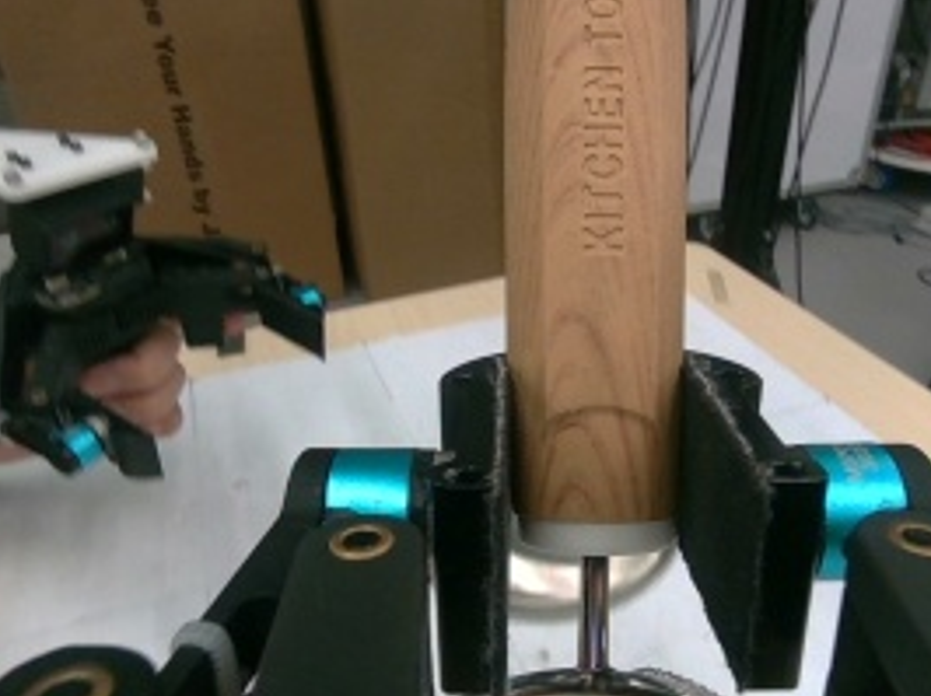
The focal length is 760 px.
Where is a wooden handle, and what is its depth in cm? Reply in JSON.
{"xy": [593, 89], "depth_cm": 9.7}
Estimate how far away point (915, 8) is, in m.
2.581
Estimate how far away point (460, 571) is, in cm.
7.6
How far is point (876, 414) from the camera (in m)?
0.480
